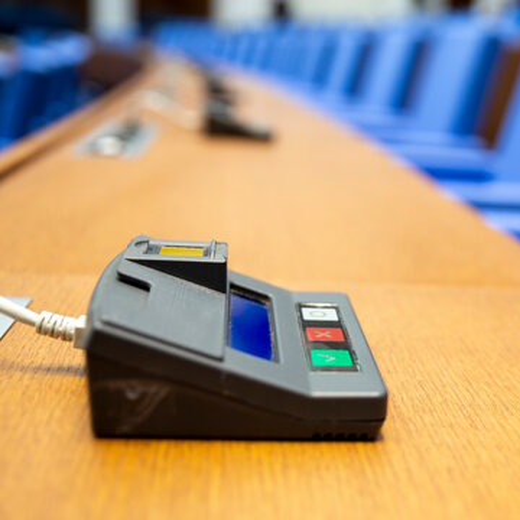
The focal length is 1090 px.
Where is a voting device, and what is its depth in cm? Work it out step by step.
Location: (223, 353)
Endpoints: (87, 321), (384, 390)
Size in pixels = √((384 − 87)² + (390 − 321)²) = 305 px
True size ≈ 16.1 cm
Depth = focal length × true size ÷ size in pixels = 1090 × 16.1 ÷ 305 = 57.5 cm
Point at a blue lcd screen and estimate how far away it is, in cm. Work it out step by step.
Location: (250, 327)
Endpoints: (236, 292), (263, 358)
Size in pixels = √((263 − 236)² + (358 − 292)²) = 71 px
True size ≈ 4.1 cm
Depth = focal length × true size ÷ size in pixels = 1090 × 4.1 ÷ 71 = 62.9 cm
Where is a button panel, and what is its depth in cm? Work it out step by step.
Location: (325, 338)
Endpoints: (308, 304), (341, 370)
Size in pixels = √((341 − 308)² + (370 − 304)²) = 74 px
True size ≈ 4.4 cm
Depth = focal length × true size ÷ size in pixels = 1090 × 4.4 ÷ 74 = 64.8 cm
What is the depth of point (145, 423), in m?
0.56
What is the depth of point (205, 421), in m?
0.56
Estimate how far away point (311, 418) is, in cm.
57.4
